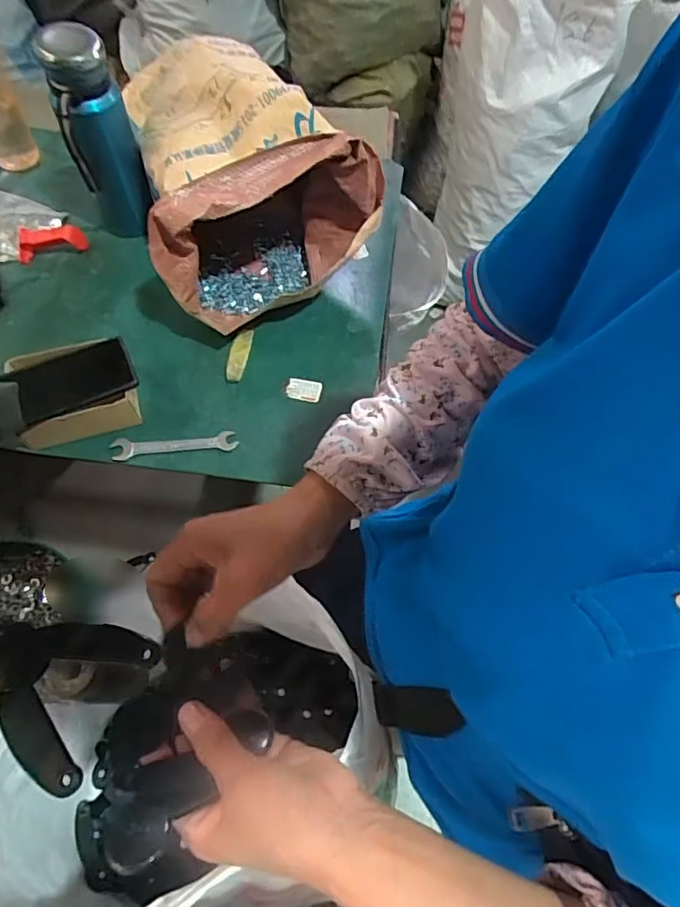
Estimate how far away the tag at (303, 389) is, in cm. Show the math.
Endpoints: (285, 387), (321, 393)
Actual size ≈ 4.5 cm
Apparent size = sqrt((321 - 285)^2 + (393 - 387)^2) = 36 px
Focal length ≈ 540 px
Depth = focal length * actual size / apparent size = 540 * 4.5 / 36 = 67.5 cm
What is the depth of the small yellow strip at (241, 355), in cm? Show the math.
Endpoints: (245, 329), (232, 382)
Actual size ≈ 6.9 cm
Apparent size = sqrt((245 - 232)^2 + (382 - 329)^2) = 55 px
Depth = focal length * actual size / apparent size = 540 * 6.9 / 55 = 67.7 cm
